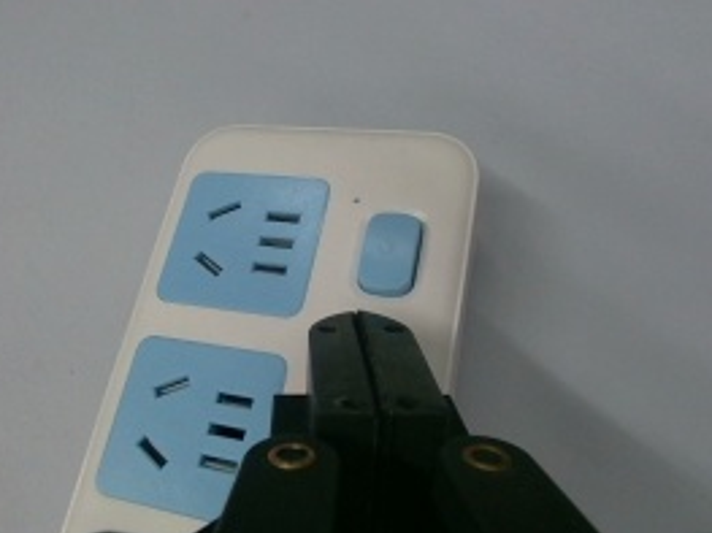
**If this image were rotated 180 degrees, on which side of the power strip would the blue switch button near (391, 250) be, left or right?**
left

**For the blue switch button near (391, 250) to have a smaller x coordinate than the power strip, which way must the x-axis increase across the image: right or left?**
left

